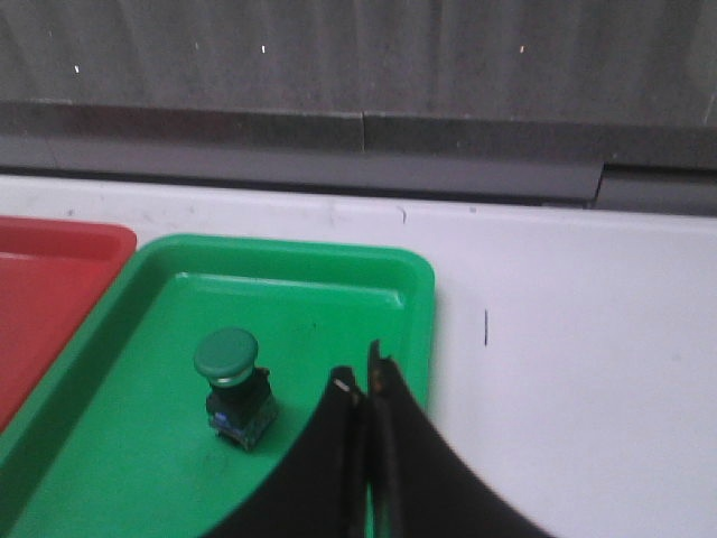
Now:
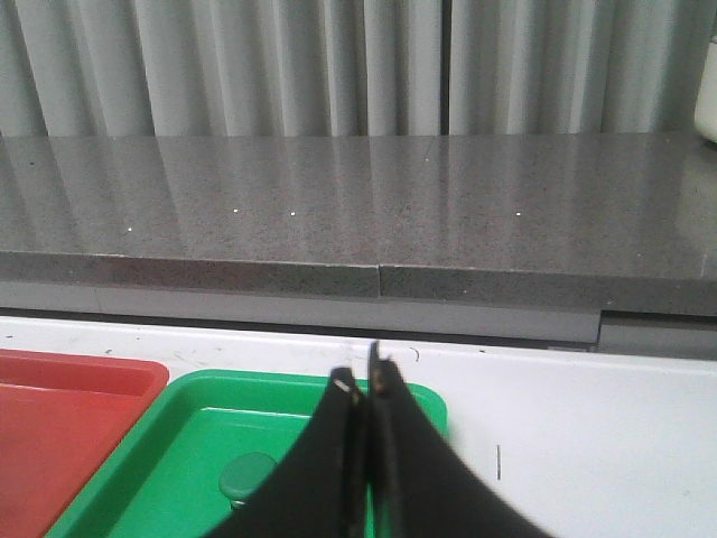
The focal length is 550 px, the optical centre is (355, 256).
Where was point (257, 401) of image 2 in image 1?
[234, 266]
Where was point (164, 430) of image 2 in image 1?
[136, 299]
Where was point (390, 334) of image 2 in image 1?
[374, 192]
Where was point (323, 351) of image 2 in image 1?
[304, 211]
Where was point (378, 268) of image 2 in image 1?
[362, 117]
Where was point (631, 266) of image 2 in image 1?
[644, 113]
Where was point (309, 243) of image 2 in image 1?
[284, 86]
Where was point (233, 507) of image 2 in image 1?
[213, 386]
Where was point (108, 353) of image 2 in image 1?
[70, 214]
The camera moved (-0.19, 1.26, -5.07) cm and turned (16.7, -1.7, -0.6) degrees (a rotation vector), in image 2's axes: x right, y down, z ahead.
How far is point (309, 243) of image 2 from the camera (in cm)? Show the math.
Same point in image 1: (284, 86)
Lens distortion: small
Corrected for the turn = (284, 86) rotated by (-16.7, 1.7, 0.6) degrees = (304, 251)
Parallax in y = 251 - 243 = 8 px, too small to triangulate
Estimated depth ~ 65.6 cm
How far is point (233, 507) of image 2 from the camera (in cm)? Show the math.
Same point in image 1: (213, 386)
Lens distortion: small
Corrected for the turn = (213, 386) rotated by (-16.7, 1.7, 0.6) degrees = (212, 570)
Parallax in y = 570 - 507 = 63 px
Pixels from centre = 570 - 256 = 314 px
Depth = (focal length * move down - pixels from centre * move ahead) / parallax = (550 * 1.26 - 314 * (-5.07)) / 63 = (693 - (-1591.98)) / 63 = 2284.98 / 63 = 36.3 cm
